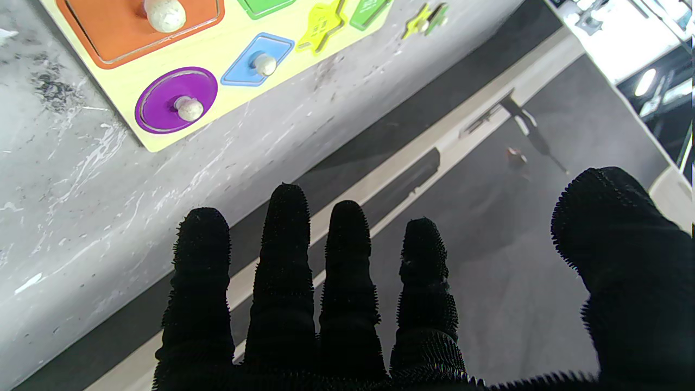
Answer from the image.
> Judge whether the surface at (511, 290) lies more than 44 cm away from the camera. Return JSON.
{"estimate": true}
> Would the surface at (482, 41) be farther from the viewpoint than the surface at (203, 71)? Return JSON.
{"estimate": true}
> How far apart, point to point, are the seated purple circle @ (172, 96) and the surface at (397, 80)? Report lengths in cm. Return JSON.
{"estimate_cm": 40.9}
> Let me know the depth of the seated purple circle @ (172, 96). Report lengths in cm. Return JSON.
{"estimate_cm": 16.2}
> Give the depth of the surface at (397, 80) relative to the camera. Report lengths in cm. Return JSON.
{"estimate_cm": 49.8}
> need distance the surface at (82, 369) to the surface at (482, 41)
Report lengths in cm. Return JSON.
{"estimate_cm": 102.2}
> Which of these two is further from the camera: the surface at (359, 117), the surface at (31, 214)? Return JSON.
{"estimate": "surface at (359, 117)"}
